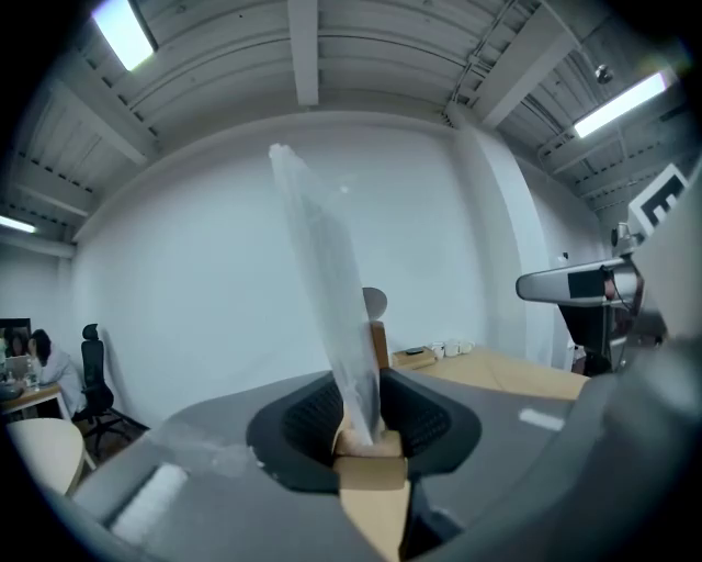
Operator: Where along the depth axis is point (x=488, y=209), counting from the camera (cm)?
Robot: 101.1 centimetres from the camera.
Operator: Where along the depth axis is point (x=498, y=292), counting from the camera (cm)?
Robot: 102.5 centimetres from the camera.
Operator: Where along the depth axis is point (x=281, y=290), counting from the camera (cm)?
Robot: 89.6 centimetres from the camera.
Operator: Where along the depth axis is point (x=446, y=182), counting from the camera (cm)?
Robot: 107.0 centimetres from the camera.
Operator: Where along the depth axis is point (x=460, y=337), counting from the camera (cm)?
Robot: 99.4 centimetres from the camera.
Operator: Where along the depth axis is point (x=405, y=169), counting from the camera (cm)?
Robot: 103.5 centimetres from the camera.
